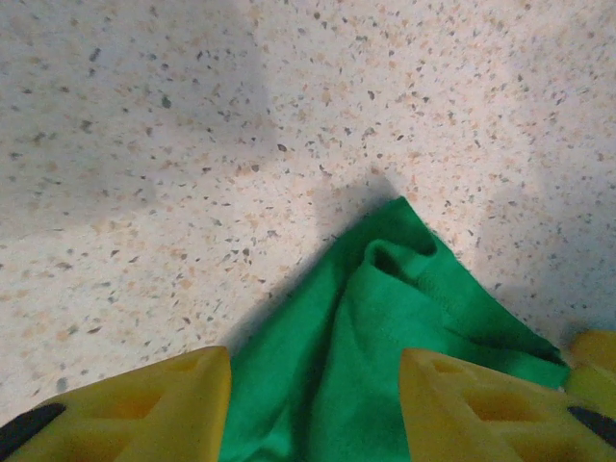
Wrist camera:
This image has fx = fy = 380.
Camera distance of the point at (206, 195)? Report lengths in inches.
Close to 5.5in.
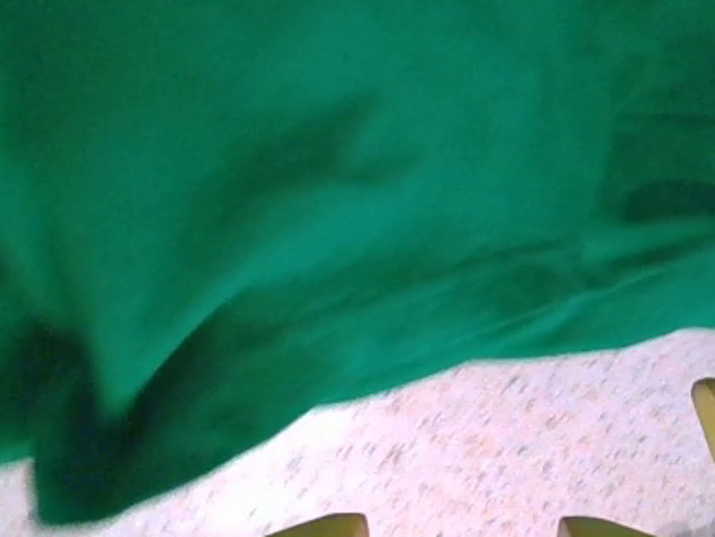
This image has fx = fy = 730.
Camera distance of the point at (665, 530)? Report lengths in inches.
Close to 15.7in.
